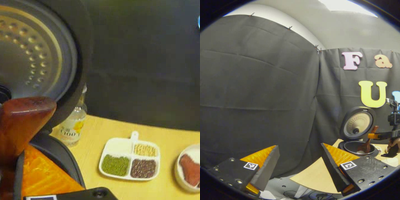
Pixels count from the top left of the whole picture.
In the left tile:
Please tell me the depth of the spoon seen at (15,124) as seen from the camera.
9.0 centimetres

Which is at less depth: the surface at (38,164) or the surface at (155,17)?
the surface at (38,164)

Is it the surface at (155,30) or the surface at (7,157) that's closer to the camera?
the surface at (7,157)

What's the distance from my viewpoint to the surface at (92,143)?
57.1 centimetres

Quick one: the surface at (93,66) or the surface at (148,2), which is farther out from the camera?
the surface at (93,66)

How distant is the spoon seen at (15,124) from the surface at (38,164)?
3.9 centimetres

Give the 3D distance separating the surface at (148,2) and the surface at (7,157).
59.1 centimetres

